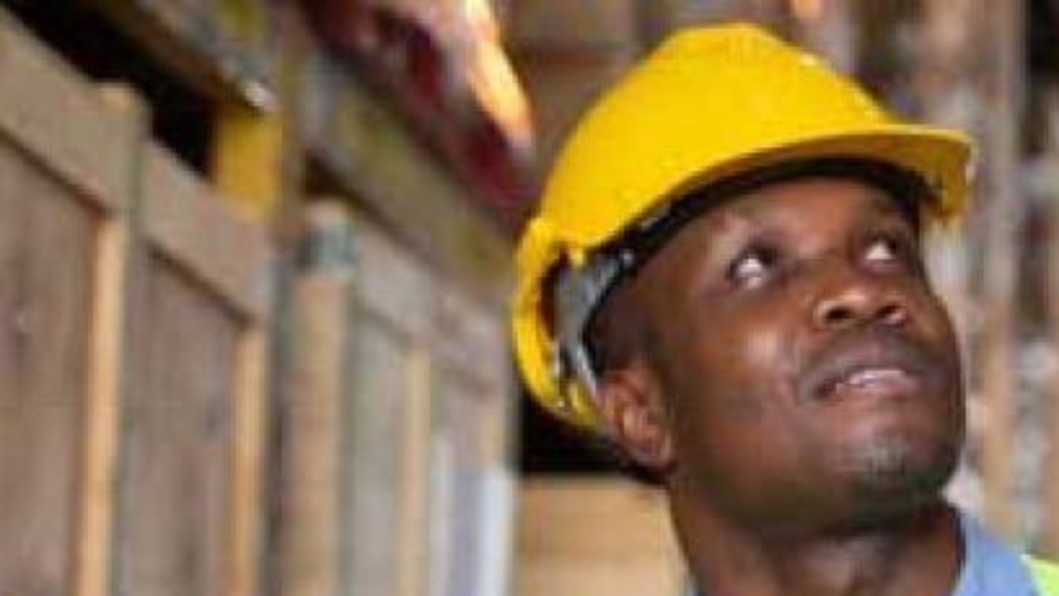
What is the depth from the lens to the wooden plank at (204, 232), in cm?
755.1
